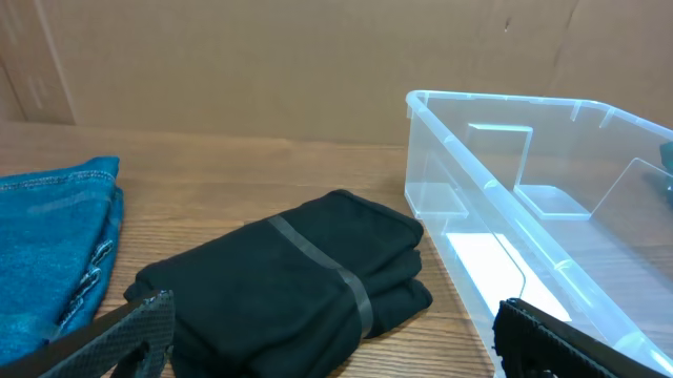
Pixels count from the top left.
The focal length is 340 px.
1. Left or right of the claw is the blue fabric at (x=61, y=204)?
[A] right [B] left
B
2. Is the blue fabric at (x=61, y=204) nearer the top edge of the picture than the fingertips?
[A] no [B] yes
B
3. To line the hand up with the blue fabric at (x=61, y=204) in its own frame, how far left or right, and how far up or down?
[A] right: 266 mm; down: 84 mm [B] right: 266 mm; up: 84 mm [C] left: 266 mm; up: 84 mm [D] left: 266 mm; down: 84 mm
D
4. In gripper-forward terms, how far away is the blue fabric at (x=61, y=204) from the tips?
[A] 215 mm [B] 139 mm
A
